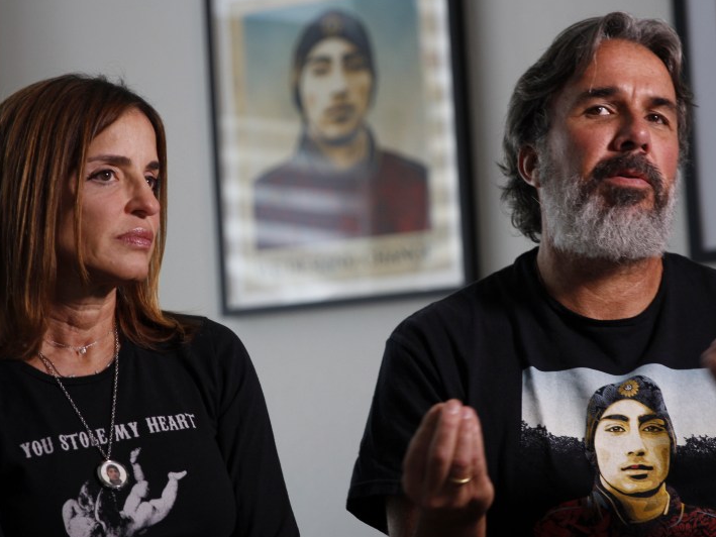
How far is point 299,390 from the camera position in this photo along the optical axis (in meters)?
2.64

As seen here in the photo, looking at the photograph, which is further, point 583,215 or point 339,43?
point 339,43

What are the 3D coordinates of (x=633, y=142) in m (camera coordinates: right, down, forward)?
(0.36, -0.17, 1.48)

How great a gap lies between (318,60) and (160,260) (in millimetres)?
1222

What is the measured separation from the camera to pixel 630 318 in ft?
4.84

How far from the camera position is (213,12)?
9.03 ft

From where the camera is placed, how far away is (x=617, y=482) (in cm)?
136

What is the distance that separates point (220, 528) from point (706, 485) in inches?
23.7

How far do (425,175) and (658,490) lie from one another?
129 cm

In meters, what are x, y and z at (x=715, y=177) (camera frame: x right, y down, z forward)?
(0.73, -0.19, 2.27)

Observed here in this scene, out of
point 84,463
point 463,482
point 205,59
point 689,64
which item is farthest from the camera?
point 205,59

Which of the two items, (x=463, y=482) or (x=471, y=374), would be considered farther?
(x=471, y=374)

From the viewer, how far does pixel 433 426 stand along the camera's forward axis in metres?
1.06

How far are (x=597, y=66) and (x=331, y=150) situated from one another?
3.83 feet

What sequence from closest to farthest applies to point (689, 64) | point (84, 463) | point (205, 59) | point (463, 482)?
point (463, 482)
point (84, 463)
point (689, 64)
point (205, 59)

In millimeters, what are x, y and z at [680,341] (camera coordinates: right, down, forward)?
(420, 95, 1457)

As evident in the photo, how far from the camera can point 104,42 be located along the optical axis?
9.60 feet

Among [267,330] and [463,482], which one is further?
[267,330]

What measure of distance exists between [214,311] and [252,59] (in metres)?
0.62

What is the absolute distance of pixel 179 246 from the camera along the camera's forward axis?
2.79 m

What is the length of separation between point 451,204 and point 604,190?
1.03 meters

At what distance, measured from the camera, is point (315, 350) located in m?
2.63

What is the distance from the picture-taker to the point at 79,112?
140 cm
